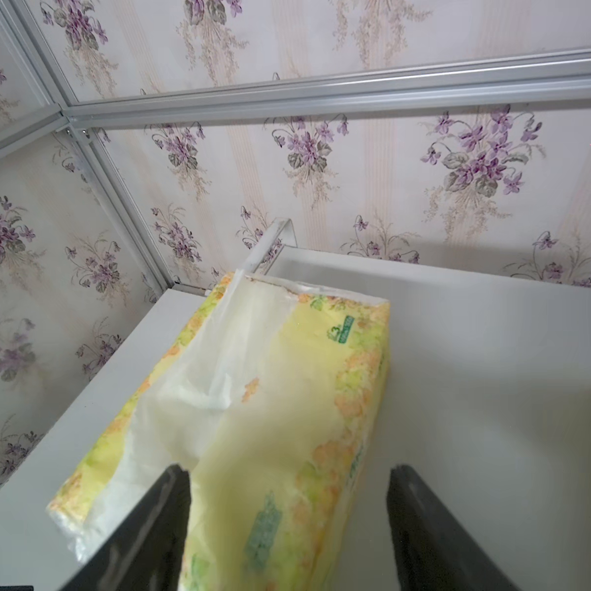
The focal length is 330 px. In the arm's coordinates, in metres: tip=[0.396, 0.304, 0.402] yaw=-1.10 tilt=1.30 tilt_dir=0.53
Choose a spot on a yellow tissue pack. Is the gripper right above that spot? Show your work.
Yellow tissue pack: at (292, 368)
Going straight down, the gripper lands at: (313, 541)
Gap right in the picture ≈ 0.000 m
Gap up in the picture ≈ 0.046 m
Picture right, in the arm's axes = (cos(yaw), sin(yaw)) = (cos(-1.10), sin(-1.10)) = (0.454, -0.891)
Picture up, in the arm's axes = (-sin(yaw), cos(yaw)) = (0.891, 0.454)
Move = gap right × picture right + gap up × picture up = 0.000 × (0.454, -0.891) + 0.046 × (0.891, 0.454) = (0.041, 0.021) m
Target = tip + move = (0.396, 0.304) + (0.041, 0.021) = (0.437, 0.325) m
Length of the move = √(0.041² + 0.021²) = 0.046 m
Lined up (within 0.02 m)? 0.046 ≥ 0.02, so no
